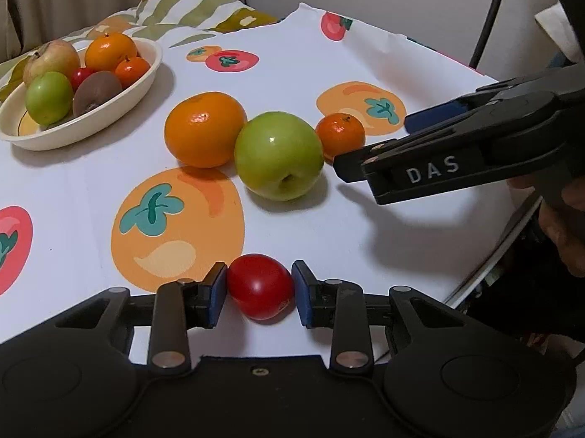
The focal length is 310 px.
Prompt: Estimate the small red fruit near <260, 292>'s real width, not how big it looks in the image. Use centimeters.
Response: 2.8

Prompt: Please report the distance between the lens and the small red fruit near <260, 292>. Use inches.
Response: 5.2

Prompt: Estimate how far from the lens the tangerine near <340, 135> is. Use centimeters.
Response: 20.5

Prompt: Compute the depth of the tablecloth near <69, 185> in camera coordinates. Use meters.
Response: 0.214

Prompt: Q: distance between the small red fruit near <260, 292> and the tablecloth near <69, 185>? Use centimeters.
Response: 18.0

